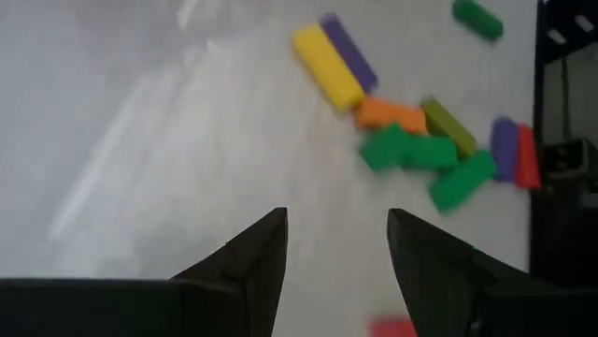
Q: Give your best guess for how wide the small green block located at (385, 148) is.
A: 1.6 inches.
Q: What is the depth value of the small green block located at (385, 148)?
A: 9.7 inches.
